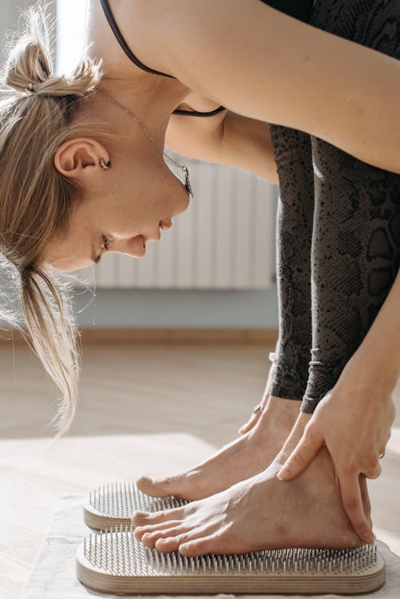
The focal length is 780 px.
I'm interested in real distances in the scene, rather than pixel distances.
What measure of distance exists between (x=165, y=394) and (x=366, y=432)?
140cm

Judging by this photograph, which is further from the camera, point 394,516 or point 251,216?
point 251,216

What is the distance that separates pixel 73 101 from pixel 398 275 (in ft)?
1.44

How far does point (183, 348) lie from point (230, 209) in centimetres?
64

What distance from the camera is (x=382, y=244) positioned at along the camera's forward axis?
0.82m

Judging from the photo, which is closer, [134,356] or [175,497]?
[175,497]

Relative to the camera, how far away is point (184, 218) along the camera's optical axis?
331 cm

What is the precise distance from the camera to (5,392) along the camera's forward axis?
219cm

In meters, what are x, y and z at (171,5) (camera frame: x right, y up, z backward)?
(-0.03, 0.31, -0.82)

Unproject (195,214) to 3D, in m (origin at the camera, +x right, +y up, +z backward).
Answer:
(-0.02, 0.36, -3.32)

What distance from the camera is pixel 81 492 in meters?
1.17

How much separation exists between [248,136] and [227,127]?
36 mm

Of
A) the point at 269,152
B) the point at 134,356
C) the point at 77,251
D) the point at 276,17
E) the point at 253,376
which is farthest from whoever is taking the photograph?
the point at 134,356

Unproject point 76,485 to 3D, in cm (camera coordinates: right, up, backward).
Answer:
(-19, -29, -121)

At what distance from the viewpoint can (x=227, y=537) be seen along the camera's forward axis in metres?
0.82

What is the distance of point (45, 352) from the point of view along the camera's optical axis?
3.39 ft

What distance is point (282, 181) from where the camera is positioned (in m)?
1.03

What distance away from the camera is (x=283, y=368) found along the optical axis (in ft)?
3.35

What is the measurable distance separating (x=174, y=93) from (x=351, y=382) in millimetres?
467

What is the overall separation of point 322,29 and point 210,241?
8.17 feet

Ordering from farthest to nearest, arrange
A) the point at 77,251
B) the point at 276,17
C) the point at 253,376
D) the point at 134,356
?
the point at 134,356 > the point at 253,376 > the point at 77,251 > the point at 276,17

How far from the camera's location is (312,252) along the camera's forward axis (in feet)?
2.84

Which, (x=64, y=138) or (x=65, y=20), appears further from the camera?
(x=65, y=20)
